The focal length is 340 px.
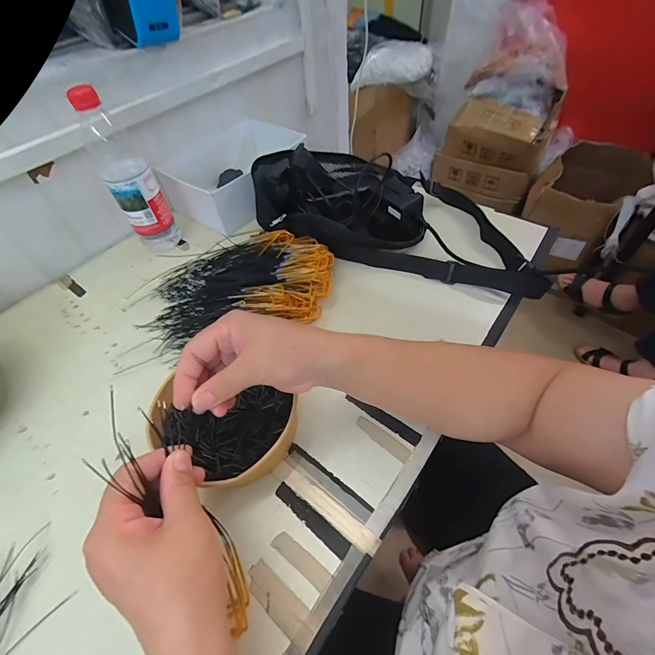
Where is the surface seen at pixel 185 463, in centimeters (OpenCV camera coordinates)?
(-10.6, 10.1, 25.6)

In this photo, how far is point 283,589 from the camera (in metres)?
0.277

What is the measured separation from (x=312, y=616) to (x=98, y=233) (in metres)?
0.609

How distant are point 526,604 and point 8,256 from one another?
69.3 centimetres

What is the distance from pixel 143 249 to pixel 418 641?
0.620 m

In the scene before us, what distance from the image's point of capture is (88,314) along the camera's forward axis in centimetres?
48.8

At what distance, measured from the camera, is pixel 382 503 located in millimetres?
312

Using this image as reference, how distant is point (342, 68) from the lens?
0.819m

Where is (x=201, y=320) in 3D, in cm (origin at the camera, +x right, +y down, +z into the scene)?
(-16.3, -1.0, 44.4)

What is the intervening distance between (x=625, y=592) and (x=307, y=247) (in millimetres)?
443

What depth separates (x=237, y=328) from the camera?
27.3 centimetres

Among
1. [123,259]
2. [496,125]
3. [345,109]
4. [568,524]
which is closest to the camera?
[568,524]

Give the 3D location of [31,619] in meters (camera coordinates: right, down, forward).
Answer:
(-0.239, 0.236, 0.277)

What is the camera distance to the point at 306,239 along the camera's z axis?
1.660 feet

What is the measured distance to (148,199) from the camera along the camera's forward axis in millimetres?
501

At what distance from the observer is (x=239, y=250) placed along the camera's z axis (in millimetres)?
494

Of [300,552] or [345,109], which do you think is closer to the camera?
[300,552]

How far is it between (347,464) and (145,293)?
377mm

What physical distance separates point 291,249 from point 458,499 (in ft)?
1.624

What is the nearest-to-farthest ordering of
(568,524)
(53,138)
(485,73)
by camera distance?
(568,524) < (53,138) < (485,73)

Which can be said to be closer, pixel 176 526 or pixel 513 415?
pixel 176 526

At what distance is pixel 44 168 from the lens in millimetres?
468

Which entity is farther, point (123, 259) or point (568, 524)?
point (123, 259)
